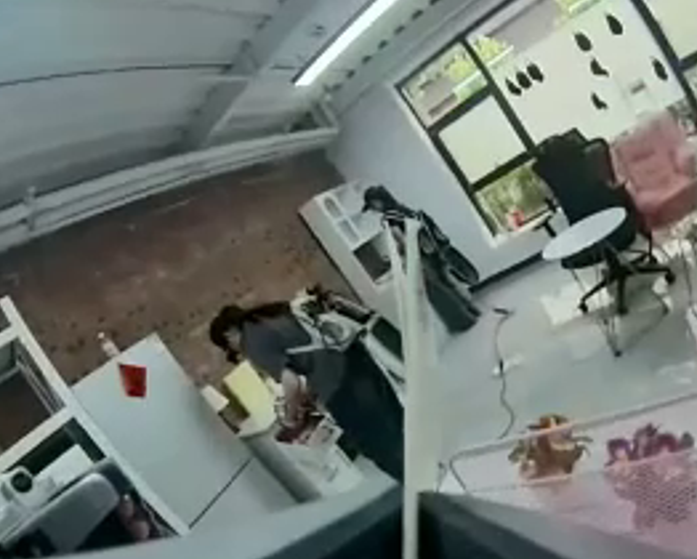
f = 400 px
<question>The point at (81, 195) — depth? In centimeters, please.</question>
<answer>248.0 centimeters.</answer>
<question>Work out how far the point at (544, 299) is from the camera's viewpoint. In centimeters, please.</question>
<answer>284.6 centimeters.</answer>
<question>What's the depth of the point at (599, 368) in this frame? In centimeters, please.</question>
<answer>179.6 centimeters.</answer>
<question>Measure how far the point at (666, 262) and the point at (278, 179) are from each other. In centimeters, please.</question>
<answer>369.2 centimeters.</answer>
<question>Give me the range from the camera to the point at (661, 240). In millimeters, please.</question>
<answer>2326 millimeters.</answer>
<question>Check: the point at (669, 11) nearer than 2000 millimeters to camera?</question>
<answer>No.</answer>
